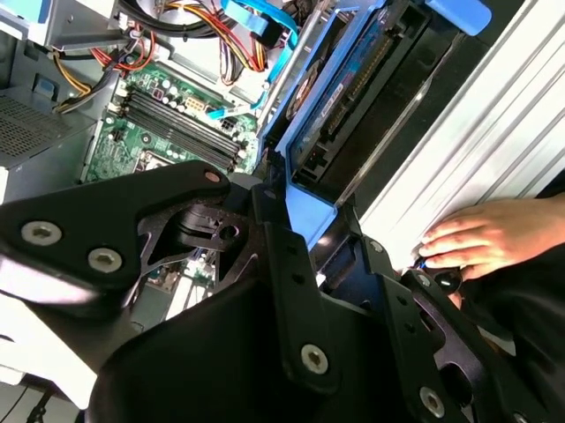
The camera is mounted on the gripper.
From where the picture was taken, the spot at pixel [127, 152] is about 40.8 cm away.
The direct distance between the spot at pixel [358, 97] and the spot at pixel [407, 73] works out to 1.9 cm.
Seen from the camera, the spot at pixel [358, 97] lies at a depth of 13.0 cm.
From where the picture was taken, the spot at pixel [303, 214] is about 14.3 cm away.
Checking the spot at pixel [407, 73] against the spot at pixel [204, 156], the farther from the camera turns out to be the spot at pixel [204, 156].
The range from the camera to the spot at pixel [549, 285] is 55.6 cm.
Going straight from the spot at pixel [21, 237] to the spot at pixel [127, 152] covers 37.8 cm.
